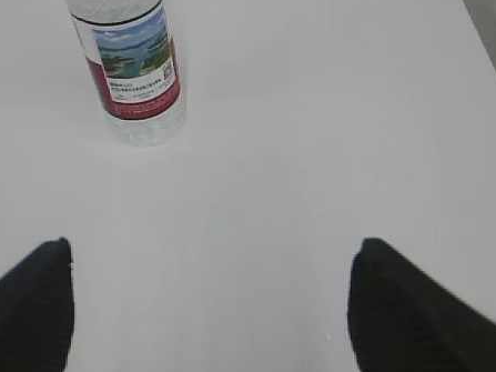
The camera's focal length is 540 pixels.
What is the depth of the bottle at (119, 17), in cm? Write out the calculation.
Physical span ~ 5.6 cm
Edge pixels: (76, 27), (164, 8)
Span in pixels = sqrt((164 - 76)**2 + (27 - 8)**2) = 90 px
Distance = focal length * physical span / span in pixels = 540 * 5.6 / 90 = 33.6 cm
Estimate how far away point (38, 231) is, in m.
0.373
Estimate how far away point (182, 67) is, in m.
0.468
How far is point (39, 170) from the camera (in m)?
0.406
